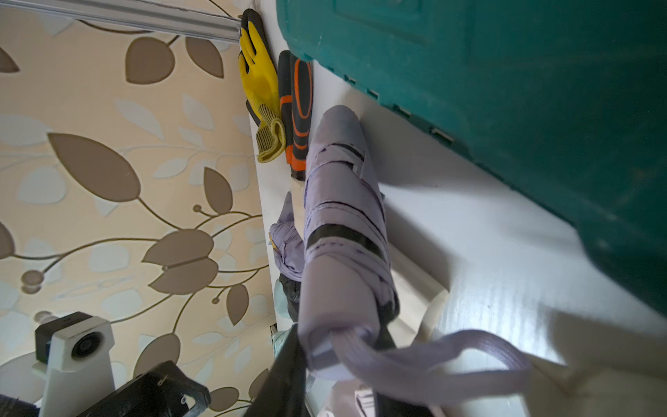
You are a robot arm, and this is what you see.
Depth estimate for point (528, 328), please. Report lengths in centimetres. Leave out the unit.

11.0

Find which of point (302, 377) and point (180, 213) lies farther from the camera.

point (180, 213)

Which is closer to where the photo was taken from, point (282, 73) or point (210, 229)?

point (282, 73)

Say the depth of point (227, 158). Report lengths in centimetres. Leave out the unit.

56.6

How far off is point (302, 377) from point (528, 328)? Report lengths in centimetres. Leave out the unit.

10.7

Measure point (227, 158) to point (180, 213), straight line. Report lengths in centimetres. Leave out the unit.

16.0

